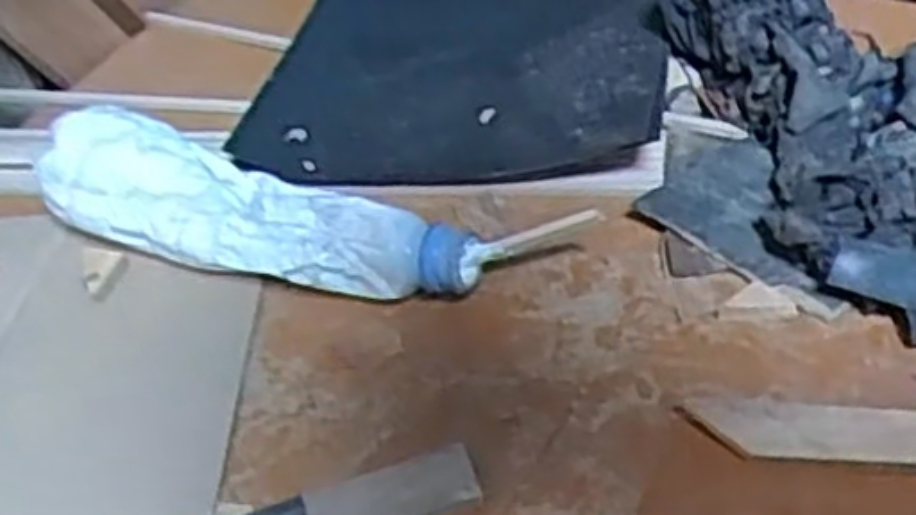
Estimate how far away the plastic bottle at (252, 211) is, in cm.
57.2
